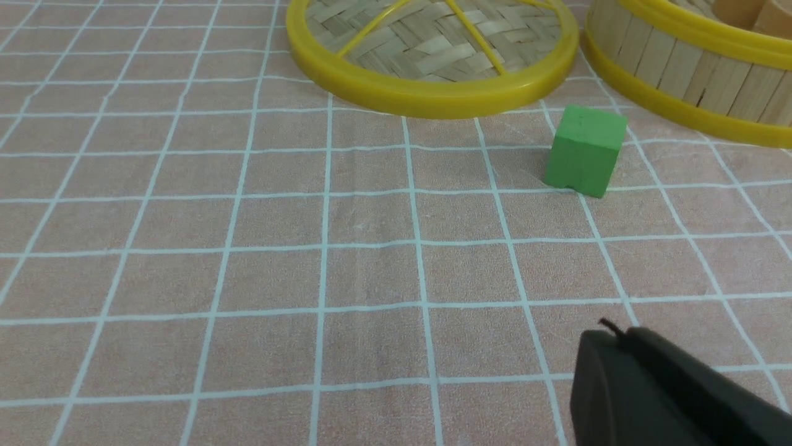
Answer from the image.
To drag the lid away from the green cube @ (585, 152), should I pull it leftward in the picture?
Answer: Yes
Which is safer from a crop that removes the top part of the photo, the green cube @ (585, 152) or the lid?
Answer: The green cube
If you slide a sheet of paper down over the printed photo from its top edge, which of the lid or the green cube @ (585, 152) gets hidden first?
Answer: The lid
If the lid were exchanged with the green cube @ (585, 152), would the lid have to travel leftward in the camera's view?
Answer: No
